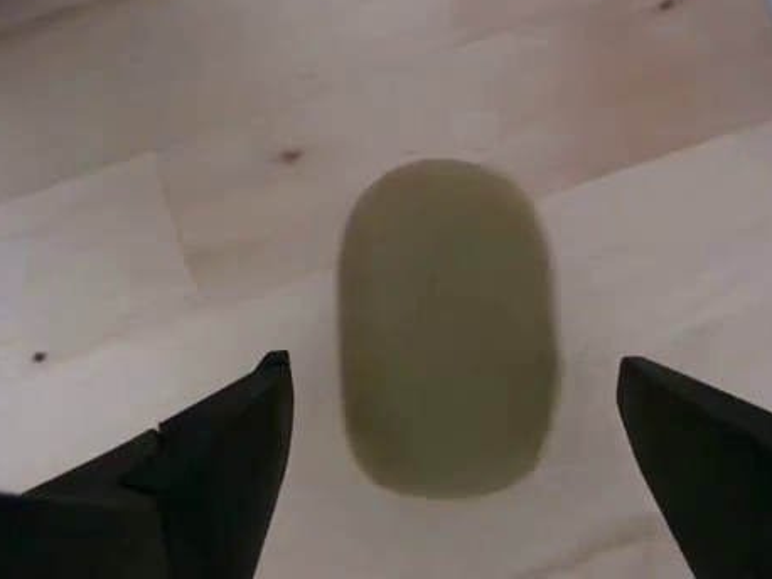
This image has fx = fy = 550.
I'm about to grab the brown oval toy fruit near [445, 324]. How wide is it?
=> 5.9 cm.
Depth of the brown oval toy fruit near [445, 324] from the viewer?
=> 14.5 cm.
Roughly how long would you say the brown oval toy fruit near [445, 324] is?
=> 9.1 cm.
